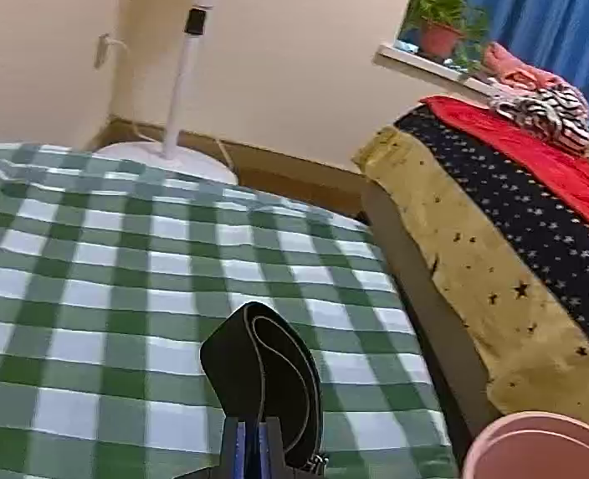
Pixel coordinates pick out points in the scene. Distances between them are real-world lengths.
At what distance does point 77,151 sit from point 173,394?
0.34 metres

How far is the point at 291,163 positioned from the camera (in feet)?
5.31

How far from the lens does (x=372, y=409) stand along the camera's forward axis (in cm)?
30.9

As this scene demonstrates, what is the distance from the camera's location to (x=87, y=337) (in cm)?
29.7

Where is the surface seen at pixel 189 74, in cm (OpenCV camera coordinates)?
(-25.9, -42.7, 125.4)

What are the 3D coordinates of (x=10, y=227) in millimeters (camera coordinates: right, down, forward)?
(-230, -15, 375)

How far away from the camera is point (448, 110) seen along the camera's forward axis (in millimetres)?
987

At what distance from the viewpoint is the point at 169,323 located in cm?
33.2

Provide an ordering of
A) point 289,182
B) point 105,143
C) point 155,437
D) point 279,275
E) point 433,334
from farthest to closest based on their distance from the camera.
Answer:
1. point 289,182
2. point 105,143
3. point 433,334
4. point 279,275
5. point 155,437

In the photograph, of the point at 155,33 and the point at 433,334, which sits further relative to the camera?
the point at 155,33

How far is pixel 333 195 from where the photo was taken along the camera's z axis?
63.06 inches

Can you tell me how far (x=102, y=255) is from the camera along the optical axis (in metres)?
0.39

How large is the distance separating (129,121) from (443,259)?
3.506 feet

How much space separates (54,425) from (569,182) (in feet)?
2.24

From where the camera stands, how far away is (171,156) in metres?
1.33

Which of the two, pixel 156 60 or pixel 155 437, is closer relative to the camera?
pixel 155 437

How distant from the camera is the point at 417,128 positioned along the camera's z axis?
107.9 centimetres

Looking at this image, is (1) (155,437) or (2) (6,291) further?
(2) (6,291)

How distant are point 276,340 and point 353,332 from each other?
0.776 feet

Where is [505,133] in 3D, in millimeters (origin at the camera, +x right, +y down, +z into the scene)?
(375, -195, 853)

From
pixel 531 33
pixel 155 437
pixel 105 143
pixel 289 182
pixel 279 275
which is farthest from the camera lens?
pixel 531 33

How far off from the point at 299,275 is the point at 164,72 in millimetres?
1189
